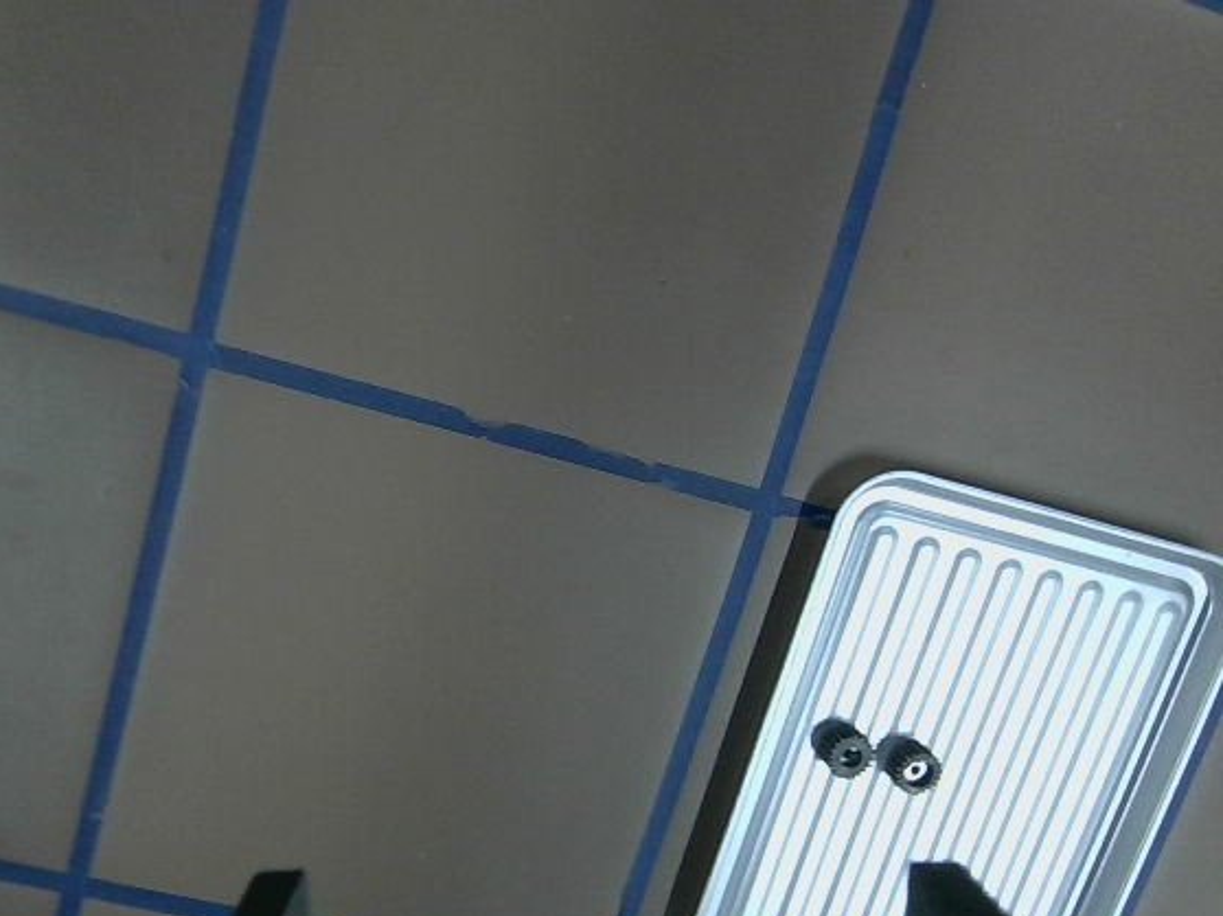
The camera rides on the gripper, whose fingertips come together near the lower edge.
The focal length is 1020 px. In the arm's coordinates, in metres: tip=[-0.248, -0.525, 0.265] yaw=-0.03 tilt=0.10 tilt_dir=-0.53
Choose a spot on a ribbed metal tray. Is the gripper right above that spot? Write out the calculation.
Ribbed metal tray: at (1035, 640)
Where the gripper would land: (499, 563)
Gap right in the picture: about 0.237 m
Gap up in the picture: about -0.044 m
Picture right, in the arm's axes = (cos(yaw), sin(yaw)) = (cos(-0.03), sin(-0.03)) = (1.000, -0.030)
Picture up, in the arm's axes = (-sin(yaw), cos(yaw)) = (0.030, 1.000)
Move = gap right * picture right + gap up * picture up = 0.237 * (1.000, -0.030) + (-0.044) * (0.030, 1.000) = (0.236, -0.051) m
Target = tip + move = (-0.248, -0.525) + (0.236, -0.051) = (-0.012, -0.576) m
Length of the move = sqrt(0.236^2 + (-0.051)^2) = 0.241 m
Lined up (within 0.02 m)? 0.241 >= 0.02, so no
